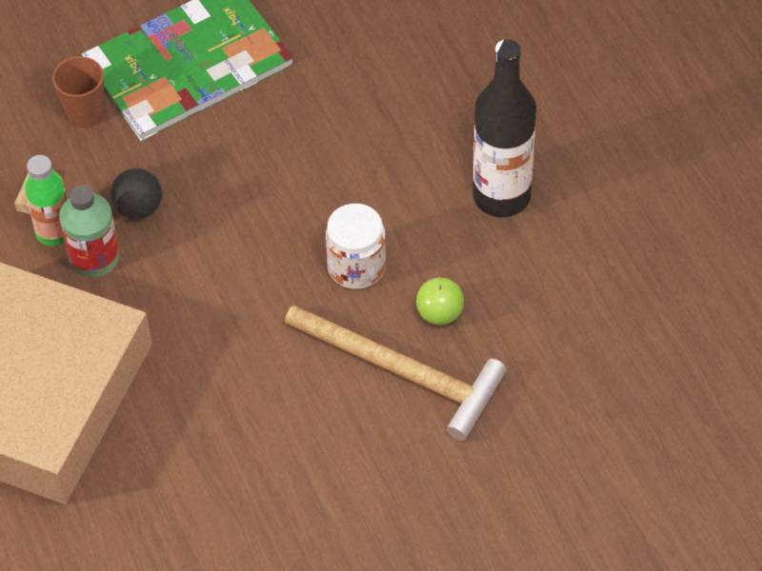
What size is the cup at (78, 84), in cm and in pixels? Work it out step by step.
Real size ~ 9.4 cm
Endpoints: (78, 56), (78, 127)
Size in pixels = 127 - 56 = 71 px
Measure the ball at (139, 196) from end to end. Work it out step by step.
Real size ~ 6.5 cm
Endpoints: (118, 175), (154, 211)
Size in pixels = sqrt((154 - 118)**2 + (211 - 175)**2) = 51 px
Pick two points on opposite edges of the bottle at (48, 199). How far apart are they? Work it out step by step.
Real size ~ 4.7 cm
Endpoints: (29, 204), (65, 196)
Size in pixels = sqrt((65 - 29)**2 + (204 - 196)**2) = 37 px
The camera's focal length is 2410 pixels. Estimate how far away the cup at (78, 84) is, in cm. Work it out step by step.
Distance = focal length * real size / size in pixels = 2410 * 9.4 / 71 = 319.1 cm
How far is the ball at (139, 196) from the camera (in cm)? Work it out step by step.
Distance = focal length * real size / size in pixels = 2410 * 6.5 / 51 = 307.2 cm
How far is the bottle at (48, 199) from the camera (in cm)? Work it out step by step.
Distance = focal length * real size / size in pixels = 2410 * 4.7 / 37 = 306.1 cm
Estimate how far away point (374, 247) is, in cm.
301.5
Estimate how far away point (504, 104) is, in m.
2.955
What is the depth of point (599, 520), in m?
2.888
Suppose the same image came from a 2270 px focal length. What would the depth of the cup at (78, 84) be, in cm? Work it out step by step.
Distance = focal length * real size / size in pixels = 2270 * 9.4 / 71 = 300.5 cm
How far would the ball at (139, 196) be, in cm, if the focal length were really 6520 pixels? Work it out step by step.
Distance = focal length * real size / size in pixels = 6520 * 6.5 / 51 = 831.0 cm
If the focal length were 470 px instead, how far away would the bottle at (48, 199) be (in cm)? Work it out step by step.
Distance = focal length * real size / size in pixels = 470 * 4.7 / 37 = 59.7 cm
